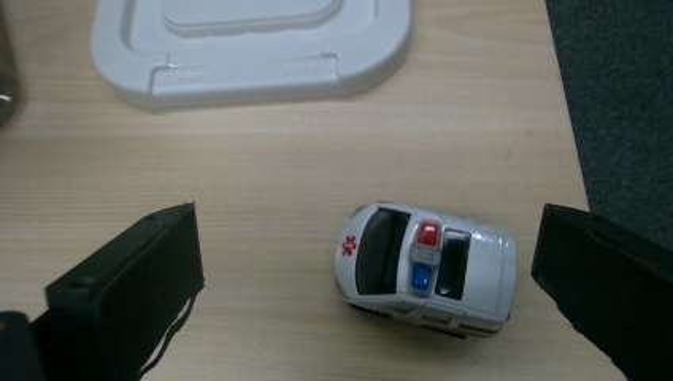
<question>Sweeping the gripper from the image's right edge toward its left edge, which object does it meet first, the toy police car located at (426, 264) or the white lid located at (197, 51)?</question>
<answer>the toy police car</answer>
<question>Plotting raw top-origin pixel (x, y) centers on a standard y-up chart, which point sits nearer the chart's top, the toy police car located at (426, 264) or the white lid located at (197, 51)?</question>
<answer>the toy police car</answer>
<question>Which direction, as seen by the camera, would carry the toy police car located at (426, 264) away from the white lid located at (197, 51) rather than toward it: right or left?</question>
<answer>right</answer>
